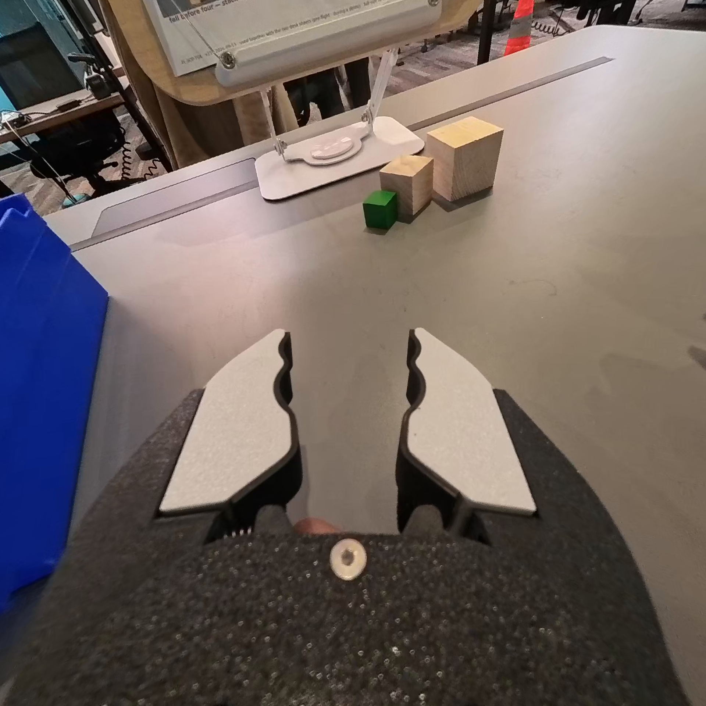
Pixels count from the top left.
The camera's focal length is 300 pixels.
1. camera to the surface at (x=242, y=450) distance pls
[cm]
Close to 7.2 centimetres.
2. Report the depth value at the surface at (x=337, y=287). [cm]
26.2 centimetres or so.
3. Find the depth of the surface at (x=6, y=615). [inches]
Somewhere near 6.2 inches.
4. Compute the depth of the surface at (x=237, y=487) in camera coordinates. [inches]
I'd estimate 2.5 inches.
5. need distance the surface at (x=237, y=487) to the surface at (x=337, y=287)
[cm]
It's about 21.7 centimetres.
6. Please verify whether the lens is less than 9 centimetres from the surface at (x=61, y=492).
no
